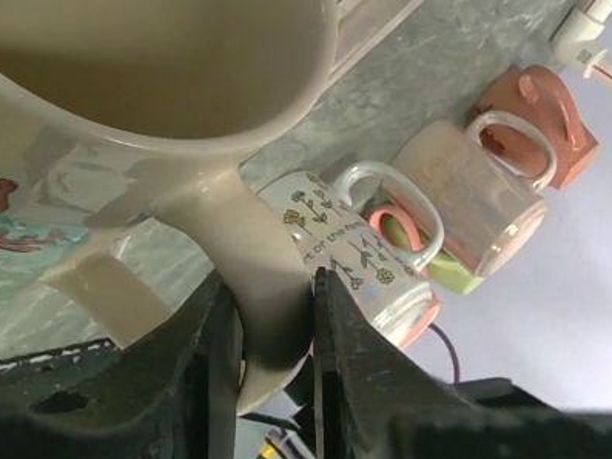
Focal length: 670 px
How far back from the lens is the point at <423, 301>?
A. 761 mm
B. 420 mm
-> B
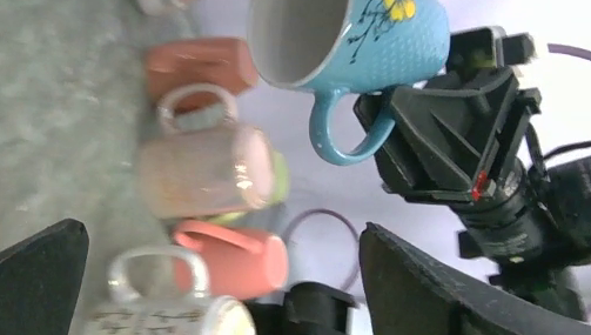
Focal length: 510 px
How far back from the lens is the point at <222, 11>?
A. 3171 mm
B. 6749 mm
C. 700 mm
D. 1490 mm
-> C
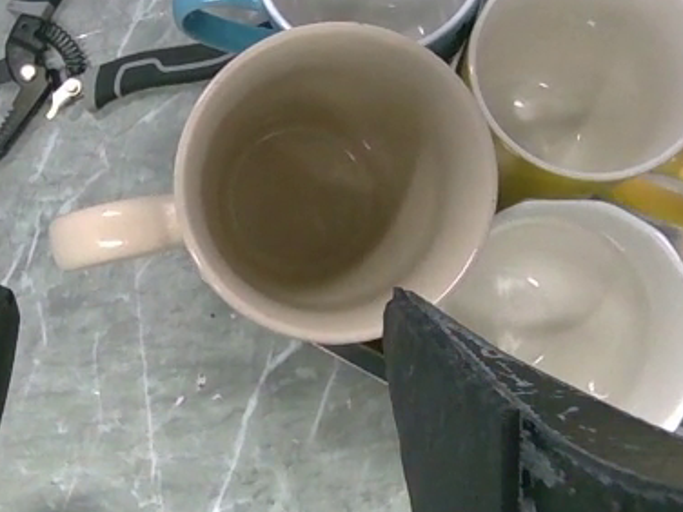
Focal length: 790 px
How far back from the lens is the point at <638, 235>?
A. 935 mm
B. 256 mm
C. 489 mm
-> B
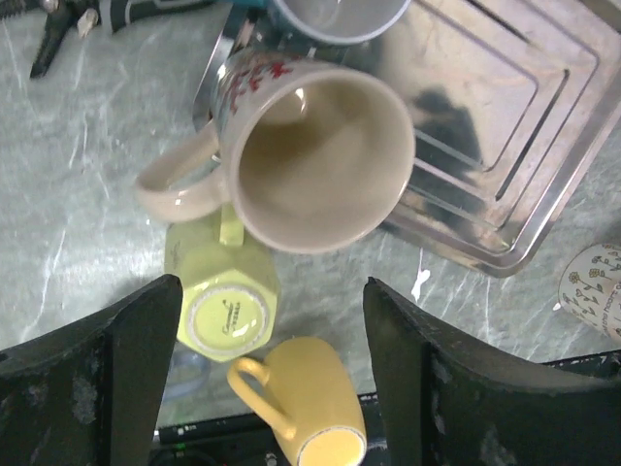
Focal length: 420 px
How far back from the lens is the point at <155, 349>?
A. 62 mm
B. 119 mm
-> B
